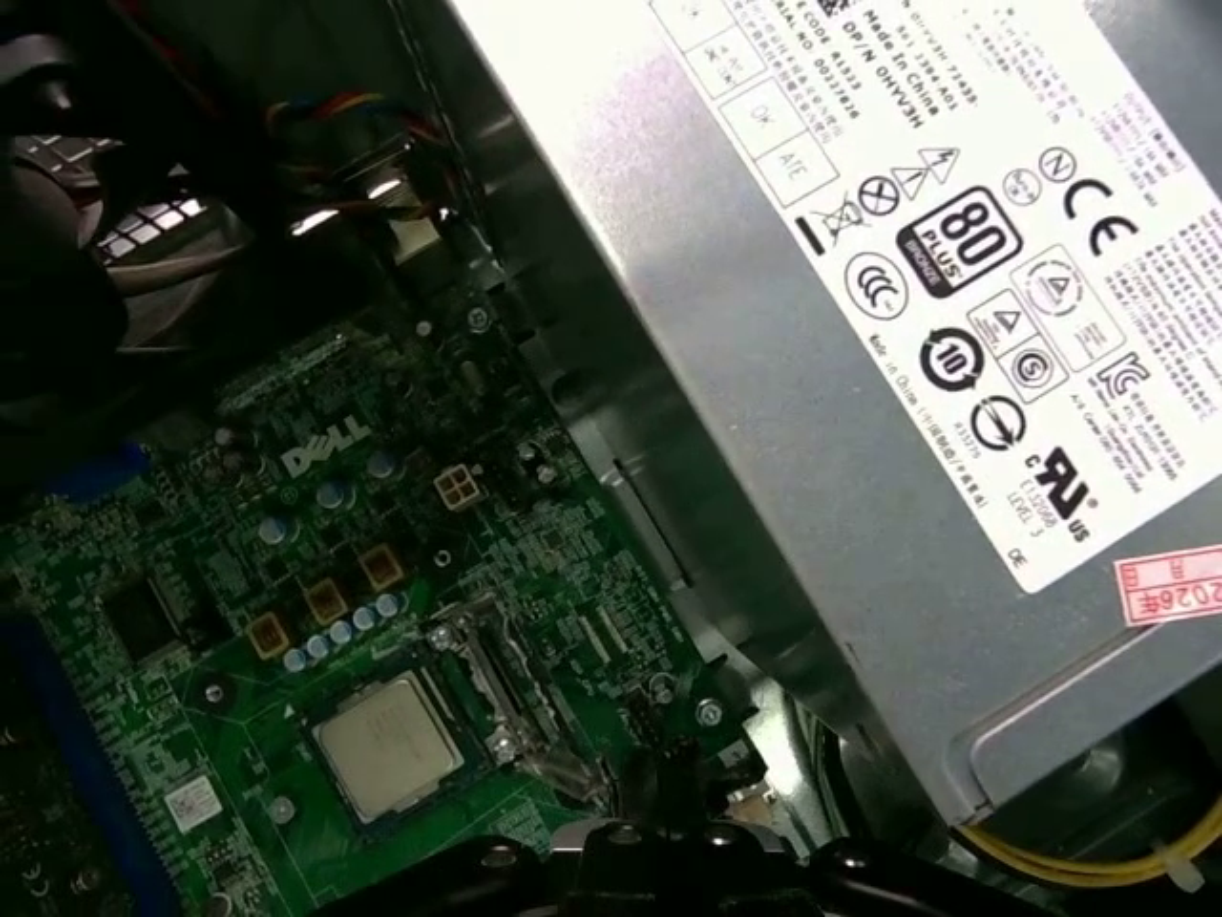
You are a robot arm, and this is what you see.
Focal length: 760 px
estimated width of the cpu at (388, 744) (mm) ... 35
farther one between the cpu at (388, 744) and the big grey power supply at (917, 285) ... cpu
